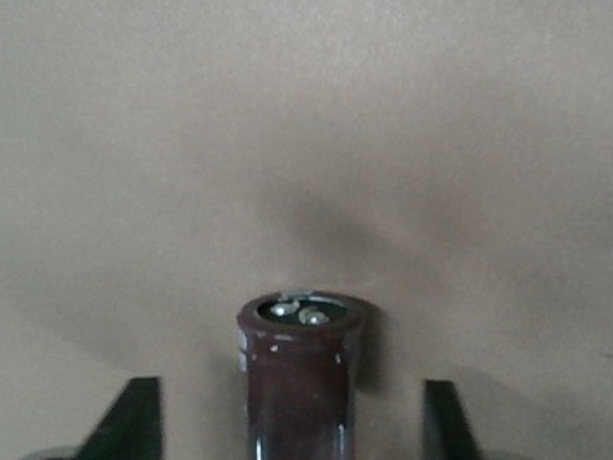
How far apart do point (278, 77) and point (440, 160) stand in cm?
4.4

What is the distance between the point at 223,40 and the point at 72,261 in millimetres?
72

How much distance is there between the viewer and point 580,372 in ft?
0.54

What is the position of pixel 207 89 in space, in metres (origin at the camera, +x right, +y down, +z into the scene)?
(-0.024, -0.035, 0.166)

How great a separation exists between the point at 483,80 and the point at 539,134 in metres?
0.02

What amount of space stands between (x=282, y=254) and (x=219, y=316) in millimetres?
24

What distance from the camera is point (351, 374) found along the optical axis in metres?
0.16

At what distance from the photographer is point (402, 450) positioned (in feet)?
0.58

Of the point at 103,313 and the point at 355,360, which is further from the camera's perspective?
the point at 103,313

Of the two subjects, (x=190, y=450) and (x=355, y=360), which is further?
(x=190, y=450)

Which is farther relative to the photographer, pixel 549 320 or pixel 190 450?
pixel 190 450

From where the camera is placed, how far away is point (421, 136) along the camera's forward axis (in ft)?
0.52

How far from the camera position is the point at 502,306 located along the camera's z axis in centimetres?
16.4

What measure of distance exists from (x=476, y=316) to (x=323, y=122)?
0.199 feet

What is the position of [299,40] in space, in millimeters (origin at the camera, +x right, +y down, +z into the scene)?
(-2, -45, 159)

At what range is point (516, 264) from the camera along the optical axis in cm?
16.1

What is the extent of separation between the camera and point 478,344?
6.58 inches

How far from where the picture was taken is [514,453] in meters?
0.17

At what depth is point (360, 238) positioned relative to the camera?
6.57 inches

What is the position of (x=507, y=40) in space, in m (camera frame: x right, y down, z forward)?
(0.046, -0.043, 0.150)

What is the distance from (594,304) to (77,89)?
139mm
